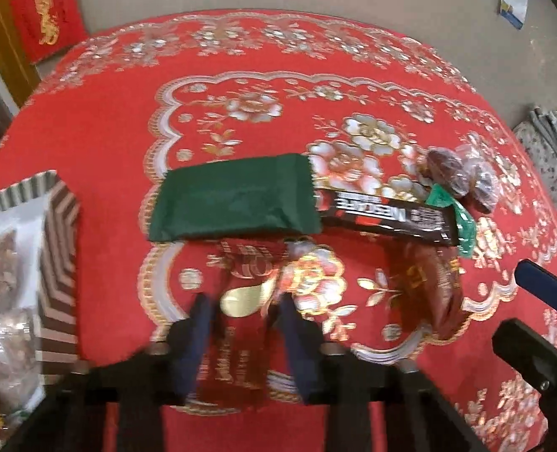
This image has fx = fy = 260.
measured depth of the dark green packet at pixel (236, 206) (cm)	13
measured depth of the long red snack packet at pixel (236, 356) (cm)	11
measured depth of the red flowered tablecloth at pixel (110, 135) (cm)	17
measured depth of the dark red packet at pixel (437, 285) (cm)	12
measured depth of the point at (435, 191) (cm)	17
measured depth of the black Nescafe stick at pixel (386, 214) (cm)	13
